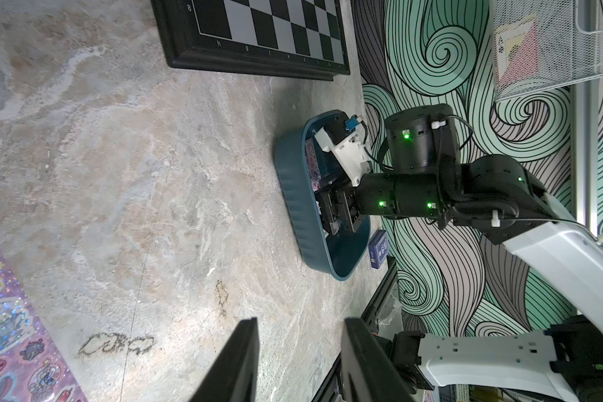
the pink cartoon sticker sheet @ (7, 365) side relative to gripper (left/right) ... left
the pink cartoon sticker sheet camera depth ... 16.4 cm
Up/down to aim the fingers at the pink cartoon sticker sheet (camera frame) ... down
